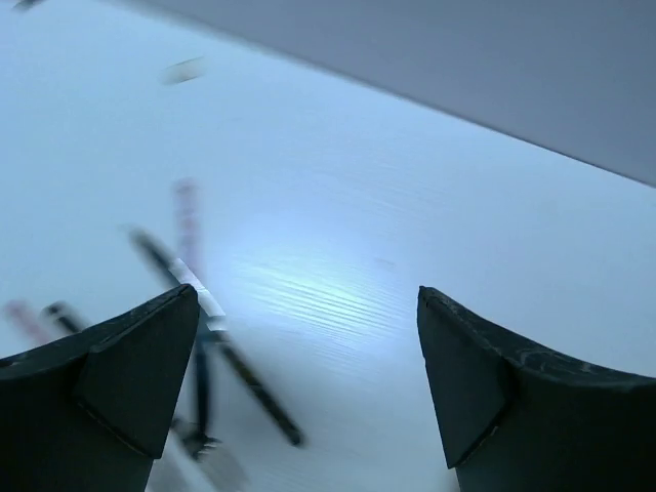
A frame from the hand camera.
**Please verify whether the lens is less than 20 centimetres from the spot at pixel (181,374).**
yes

**Range to the spot at pixel (231,29)? In centimeters, please.**
38.0 centimetres

**Can you tell how far the spot at pixel (637,310) is from the camera? In centimeters, please.**
39.4 centimetres

**Does the camera see the spot at pixel (368,137) from a shorter distance than the spot at pixel (584,368)?**
no

**What's the spatial distance between the spot at pixel (368,137) and the spot at pixel (231,29)? In centimeters, please.**
16.7 centimetres

